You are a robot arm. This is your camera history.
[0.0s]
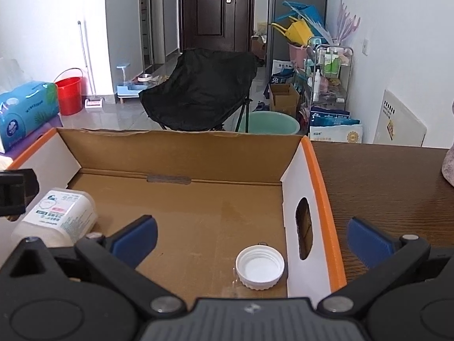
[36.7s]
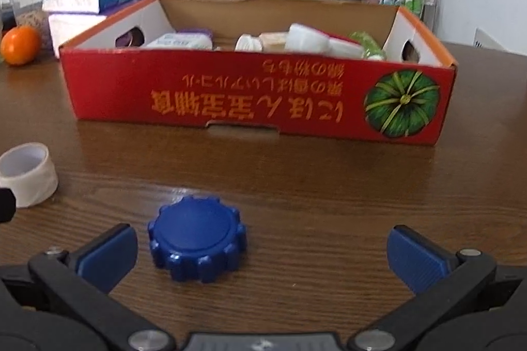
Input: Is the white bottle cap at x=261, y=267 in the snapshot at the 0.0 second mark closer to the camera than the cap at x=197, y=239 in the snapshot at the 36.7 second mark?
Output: No
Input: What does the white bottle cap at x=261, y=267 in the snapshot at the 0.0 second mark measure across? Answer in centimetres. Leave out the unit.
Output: 4.2
